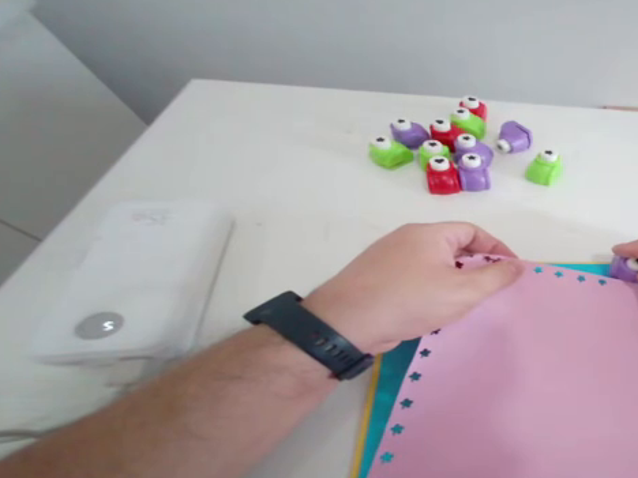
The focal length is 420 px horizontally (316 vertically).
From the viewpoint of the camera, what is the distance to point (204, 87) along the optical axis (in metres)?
0.553

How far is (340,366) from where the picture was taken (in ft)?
0.701

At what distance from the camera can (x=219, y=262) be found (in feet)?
1.229

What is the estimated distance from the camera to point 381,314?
0.211m

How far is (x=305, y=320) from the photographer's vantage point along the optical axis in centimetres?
21.0

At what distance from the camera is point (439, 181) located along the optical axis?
371 mm

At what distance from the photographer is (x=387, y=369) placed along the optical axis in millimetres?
277
